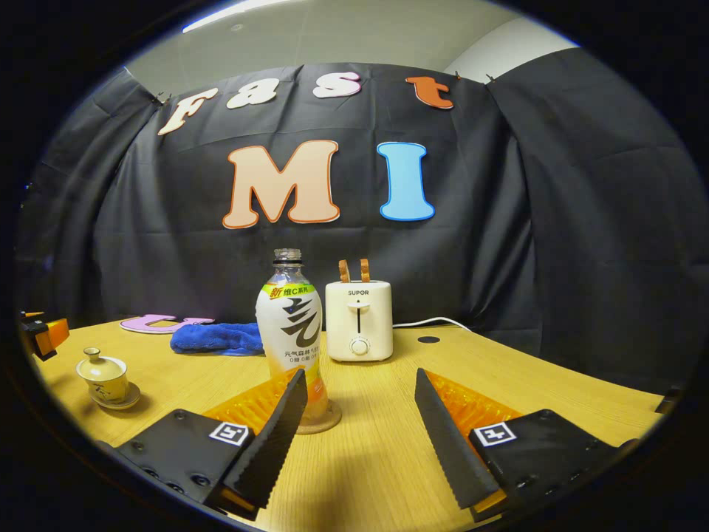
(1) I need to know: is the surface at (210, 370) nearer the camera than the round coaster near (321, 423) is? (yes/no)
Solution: No.
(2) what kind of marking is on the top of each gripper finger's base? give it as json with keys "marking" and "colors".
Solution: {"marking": "square fiducial-style tag", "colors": ["black", "white"]}
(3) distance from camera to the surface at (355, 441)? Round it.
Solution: 7 inches.
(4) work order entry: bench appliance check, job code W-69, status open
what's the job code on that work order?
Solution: it's W-69
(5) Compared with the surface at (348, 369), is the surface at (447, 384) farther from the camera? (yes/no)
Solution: No.
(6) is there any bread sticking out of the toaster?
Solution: yes, two brown slices or slice-like pieces are poking out of the top.
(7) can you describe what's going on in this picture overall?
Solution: a gripper with two black and orange fingers is reaching over a light wooden table that holds a drink bottle, a white toaster, a small lidded cup and a blue cloth. behind the table hangs a black curtain decorated with big colorful letters.
